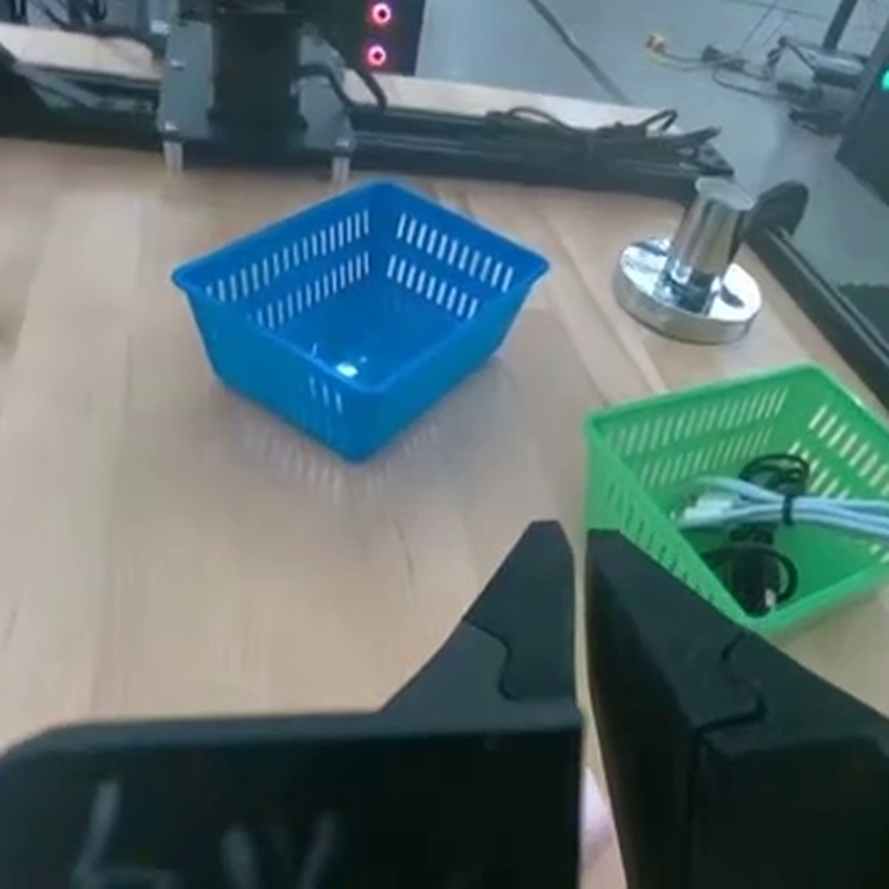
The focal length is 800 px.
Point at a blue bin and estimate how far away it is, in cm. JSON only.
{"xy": [359, 302], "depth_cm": 45.2}
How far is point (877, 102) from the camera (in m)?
3.456
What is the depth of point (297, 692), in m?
0.277
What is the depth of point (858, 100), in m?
3.556
